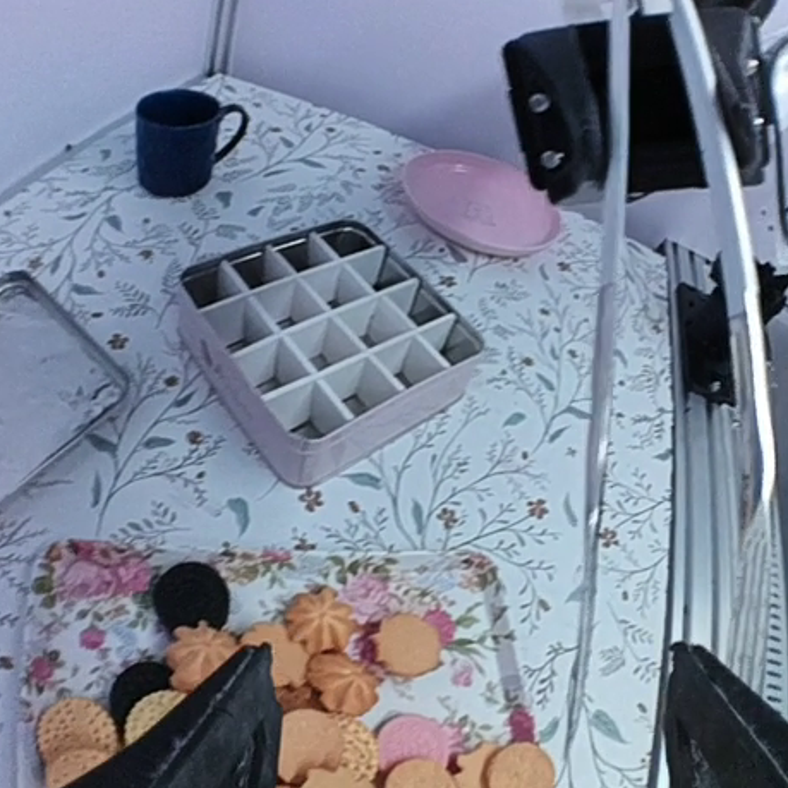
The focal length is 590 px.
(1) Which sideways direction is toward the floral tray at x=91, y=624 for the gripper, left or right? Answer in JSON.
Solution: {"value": "left"}
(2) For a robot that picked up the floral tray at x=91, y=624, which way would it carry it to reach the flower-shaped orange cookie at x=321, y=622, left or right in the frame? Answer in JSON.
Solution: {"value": "right"}
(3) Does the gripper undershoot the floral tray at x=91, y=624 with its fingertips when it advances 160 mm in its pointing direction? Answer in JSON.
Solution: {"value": false}
